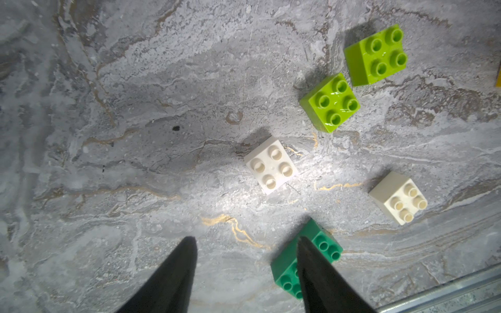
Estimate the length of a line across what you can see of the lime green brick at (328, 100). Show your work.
Physical size ≈ 3.4 cm
Edge pixels: (316, 86), (345, 120)
Apparent size = √((345 − 316)² + (120 − 86)²) = 45 px
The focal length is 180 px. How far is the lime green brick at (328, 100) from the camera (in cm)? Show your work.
Depth = focal length × physical size ÷ apparent size = 180 × 3.4 ÷ 45 = 13.6 cm
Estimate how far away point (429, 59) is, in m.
0.15
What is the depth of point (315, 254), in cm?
8.0
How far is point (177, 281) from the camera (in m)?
0.07
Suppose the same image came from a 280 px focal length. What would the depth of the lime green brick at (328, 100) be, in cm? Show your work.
Depth = focal length × physical size ÷ apparent size = 280 × 3.4 ÷ 45 = 21.2 cm
